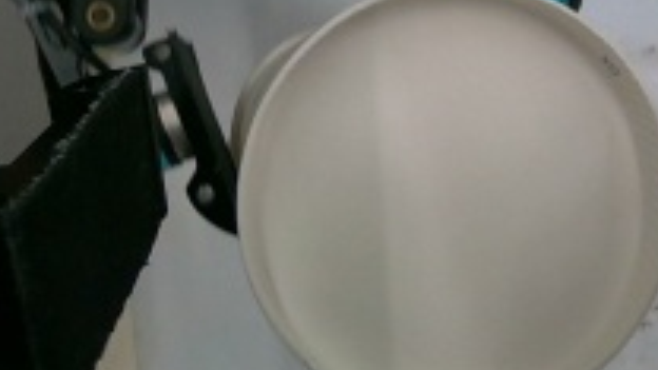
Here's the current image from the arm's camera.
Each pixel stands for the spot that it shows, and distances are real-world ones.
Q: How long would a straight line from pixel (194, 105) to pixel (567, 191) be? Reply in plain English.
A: A straight line from pixel (194, 105) to pixel (567, 191) would be 66 millimetres long.
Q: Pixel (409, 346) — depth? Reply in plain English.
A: The picture puts pixel (409, 346) at a depth of 90 millimetres.
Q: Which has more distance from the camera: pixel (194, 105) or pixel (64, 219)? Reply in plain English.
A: Of pixel (64, 219) and pixel (194, 105), the camera is farther from pixel (194, 105).
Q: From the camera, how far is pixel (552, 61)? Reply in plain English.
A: The range from the camera to pixel (552, 61) is 83 millimetres.
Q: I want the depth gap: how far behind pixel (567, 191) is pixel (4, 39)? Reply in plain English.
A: The depth offset of pixel (4, 39) relative to pixel (567, 191) is 1074 millimetres.
